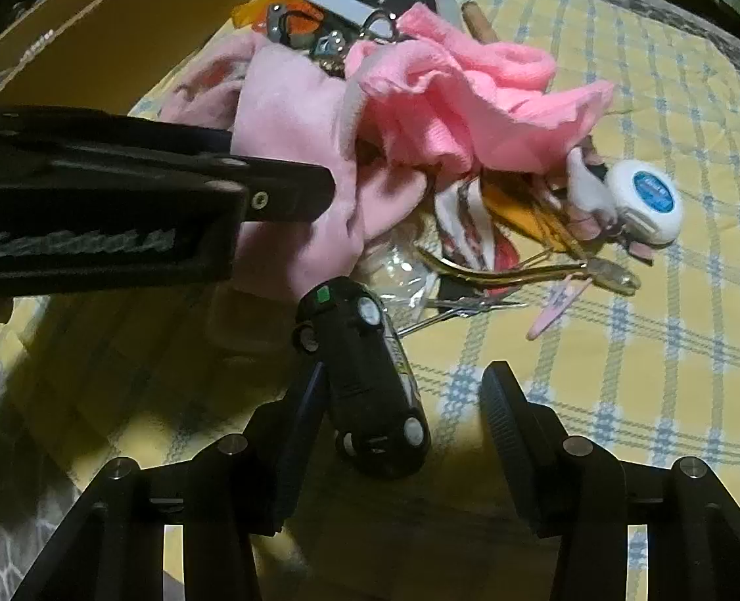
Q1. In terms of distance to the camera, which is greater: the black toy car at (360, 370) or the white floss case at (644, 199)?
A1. white floss case

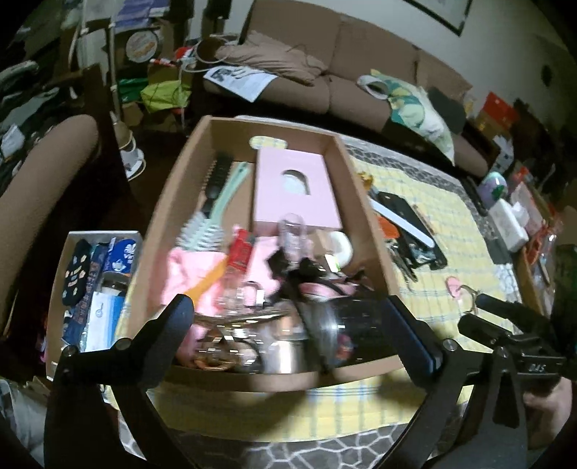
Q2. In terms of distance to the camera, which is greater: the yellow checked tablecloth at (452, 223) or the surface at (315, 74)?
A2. surface at (315, 74)

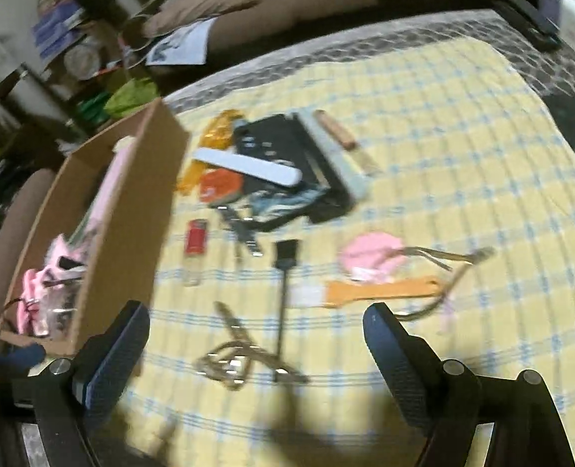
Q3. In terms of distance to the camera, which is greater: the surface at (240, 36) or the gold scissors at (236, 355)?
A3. surface at (240, 36)

